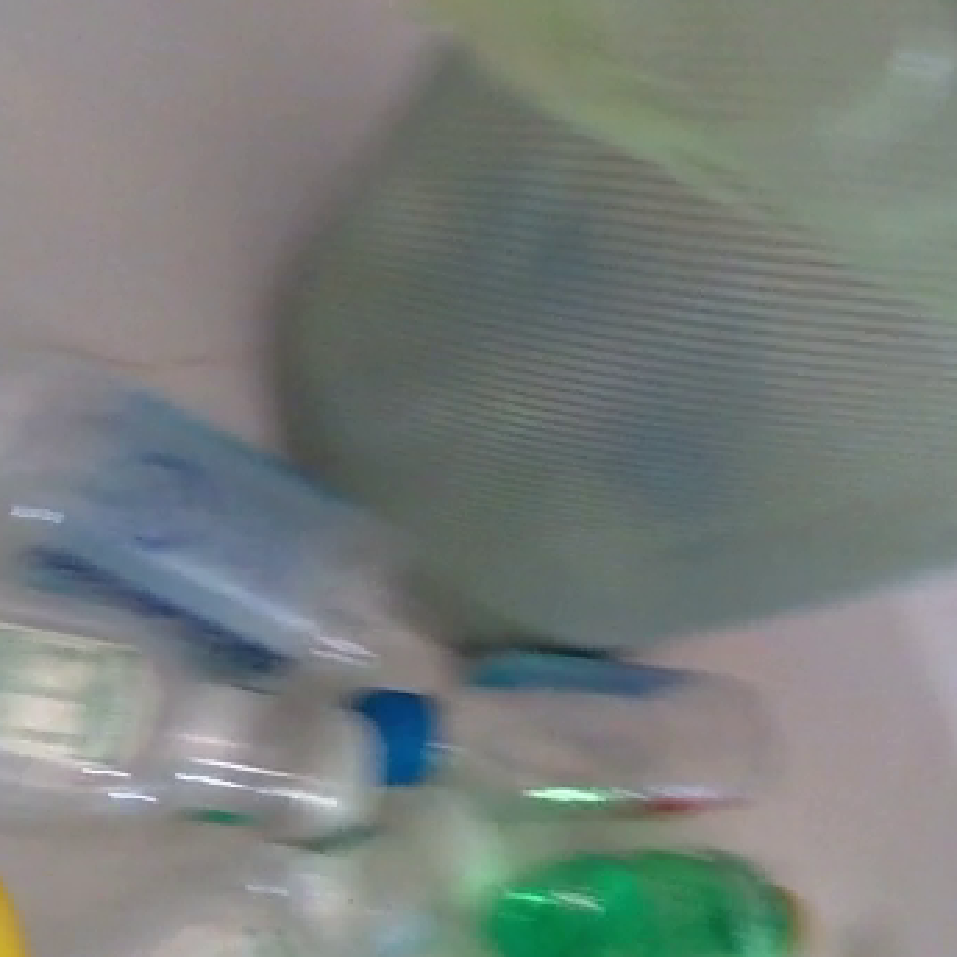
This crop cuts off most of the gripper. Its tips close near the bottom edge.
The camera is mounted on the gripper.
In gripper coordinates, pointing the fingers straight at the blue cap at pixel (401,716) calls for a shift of 1.3 inches to the left and 5.1 inches down.
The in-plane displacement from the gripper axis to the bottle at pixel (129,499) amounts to 4.1 inches to the left and 2.0 inches down.
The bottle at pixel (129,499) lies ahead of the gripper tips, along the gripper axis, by 7.8 inches.
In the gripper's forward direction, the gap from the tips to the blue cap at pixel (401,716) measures 8.2 inches.
